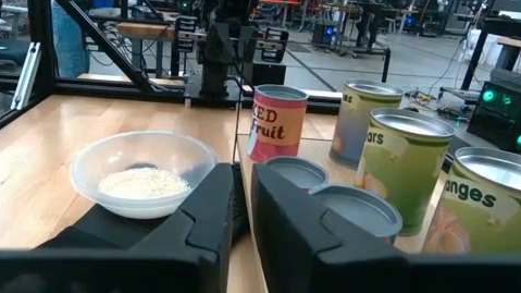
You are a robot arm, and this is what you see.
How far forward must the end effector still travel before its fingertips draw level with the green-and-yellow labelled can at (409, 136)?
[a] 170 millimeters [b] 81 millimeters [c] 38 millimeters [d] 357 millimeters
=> [a]
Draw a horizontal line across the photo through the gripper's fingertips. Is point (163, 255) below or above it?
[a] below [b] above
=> [a]
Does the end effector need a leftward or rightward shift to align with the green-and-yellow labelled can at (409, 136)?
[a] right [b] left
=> [a]
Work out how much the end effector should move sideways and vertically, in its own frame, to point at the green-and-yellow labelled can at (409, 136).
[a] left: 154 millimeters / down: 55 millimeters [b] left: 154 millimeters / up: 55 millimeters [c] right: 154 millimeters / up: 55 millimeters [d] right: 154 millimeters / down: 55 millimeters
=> [d]
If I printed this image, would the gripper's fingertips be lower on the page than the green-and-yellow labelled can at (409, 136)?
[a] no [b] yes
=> [b]
